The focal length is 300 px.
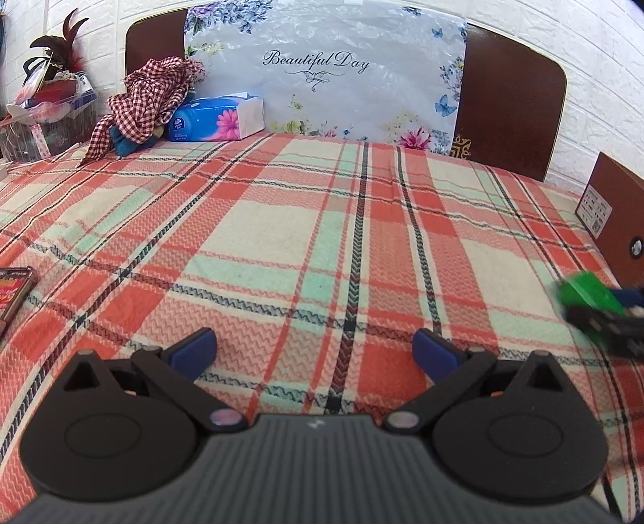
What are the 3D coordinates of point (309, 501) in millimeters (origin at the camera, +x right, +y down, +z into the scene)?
(-1, 40, 38)

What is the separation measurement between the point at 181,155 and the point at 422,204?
30.4 cm

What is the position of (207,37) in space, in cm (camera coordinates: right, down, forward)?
(-18.1, -38.3, 38.6)

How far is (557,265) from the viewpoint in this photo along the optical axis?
22.2cm

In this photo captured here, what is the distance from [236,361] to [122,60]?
66.4 centimetres

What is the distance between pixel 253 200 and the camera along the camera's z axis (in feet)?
0.86

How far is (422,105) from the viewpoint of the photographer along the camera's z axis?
409 millimetres

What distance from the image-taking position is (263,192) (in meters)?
0.28

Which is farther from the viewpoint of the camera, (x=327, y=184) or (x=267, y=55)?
(x=267, y=55)

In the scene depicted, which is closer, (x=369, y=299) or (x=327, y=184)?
(x=369, y=299)

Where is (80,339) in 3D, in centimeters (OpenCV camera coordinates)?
(-13.0, 4.4, 12.6)

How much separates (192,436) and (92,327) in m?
0.13

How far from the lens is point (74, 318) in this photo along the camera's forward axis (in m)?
0.14

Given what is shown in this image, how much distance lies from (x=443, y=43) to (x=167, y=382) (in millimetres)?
518

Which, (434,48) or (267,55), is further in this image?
(267,55)

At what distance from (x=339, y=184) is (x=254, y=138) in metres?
0.19

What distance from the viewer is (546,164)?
0.41 m

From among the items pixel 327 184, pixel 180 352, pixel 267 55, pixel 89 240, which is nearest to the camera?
pixel 180 352

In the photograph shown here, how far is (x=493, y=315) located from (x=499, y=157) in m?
0.39

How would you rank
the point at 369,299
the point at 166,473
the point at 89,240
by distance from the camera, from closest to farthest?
the point at 166,473
the point at 369,299
the point at 89,240

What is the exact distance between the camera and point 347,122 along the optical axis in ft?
1.48

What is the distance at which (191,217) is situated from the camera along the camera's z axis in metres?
0.24

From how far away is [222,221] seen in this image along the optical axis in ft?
0.77
